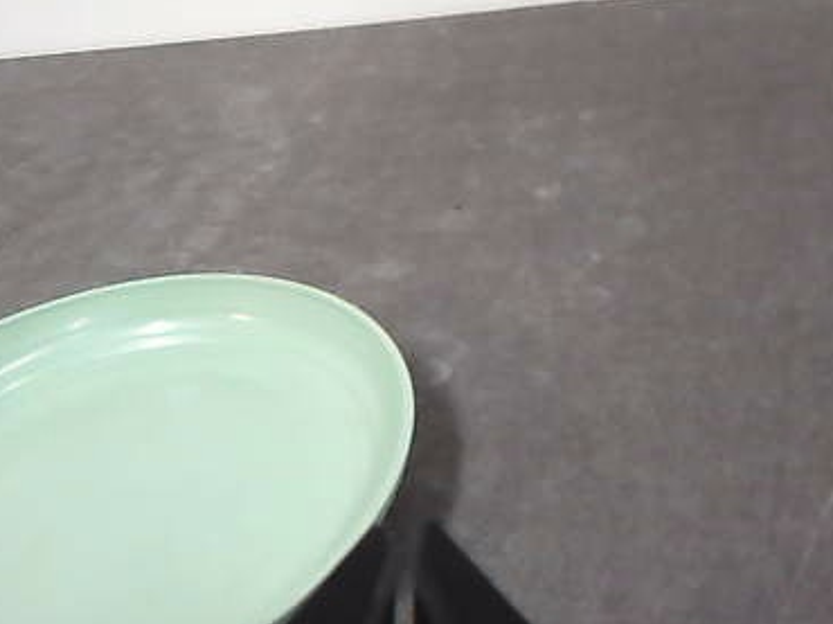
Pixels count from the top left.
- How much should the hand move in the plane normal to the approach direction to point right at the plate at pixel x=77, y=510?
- Go 101 millimetres left and 100 millimetres down.
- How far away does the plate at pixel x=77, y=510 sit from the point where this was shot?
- It's roughly 318 millimetres from the lens.
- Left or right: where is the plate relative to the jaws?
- Looks like left.
